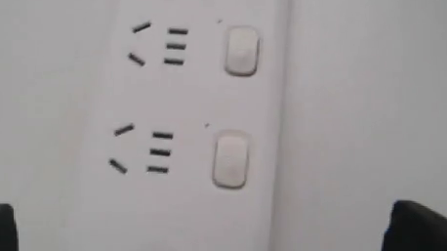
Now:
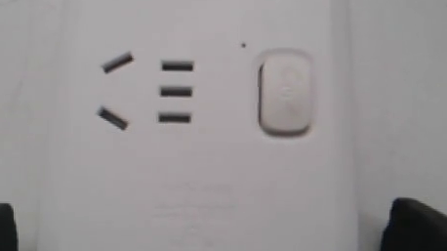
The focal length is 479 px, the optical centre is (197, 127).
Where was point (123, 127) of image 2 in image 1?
[123, 173]
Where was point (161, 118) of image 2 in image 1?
[149, 169]
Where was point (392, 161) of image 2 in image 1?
[312, 208]
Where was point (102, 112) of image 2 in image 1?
[111, 161]
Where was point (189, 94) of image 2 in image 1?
[168, 154]
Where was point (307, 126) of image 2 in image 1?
[243, 183]
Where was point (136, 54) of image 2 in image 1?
[136, 124]
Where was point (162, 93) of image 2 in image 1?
[151, 152]
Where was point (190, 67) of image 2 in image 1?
[171, 136]
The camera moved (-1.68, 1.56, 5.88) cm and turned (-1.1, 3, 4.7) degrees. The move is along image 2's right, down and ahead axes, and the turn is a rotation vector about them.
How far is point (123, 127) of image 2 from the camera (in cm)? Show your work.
Match in image 1: (123, 173)
Lens distortion: small
Corrected for the turn = (123, 173) rotated by (1.1, -3, -4.7) degrees = (101, 171)
Parallax in y = 171 - 127 = 44 px
Pixels from centre = 171 - 127 = 44 px
Depth = (focal length * move down - pixels from centre * move ahead) / parallax = (479 * 1.56 - 44 * 5.88) / 44 = (747.24 - 258.72) / 44 = 488.52 / 44 = 11.1 cm
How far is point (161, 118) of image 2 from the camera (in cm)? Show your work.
Match in image 1: (149, 169)
Lens distortion: small
Corrected for the turn = (149, 169) rotated by (1.1, -3, -4.7) degrees = (127, 165)
Parallax in y = 165 - 118 = 47 px
Pixels from centre = 165 - 127 = 38 px
Depth = (focal length * move down - pixels from centre * move ahead) / parallax = (479 * 1.56 - 38 * 5.88) / 47 = (747.24 - 223.44) / 47 = 523.8 / 47 = 11.1 cm
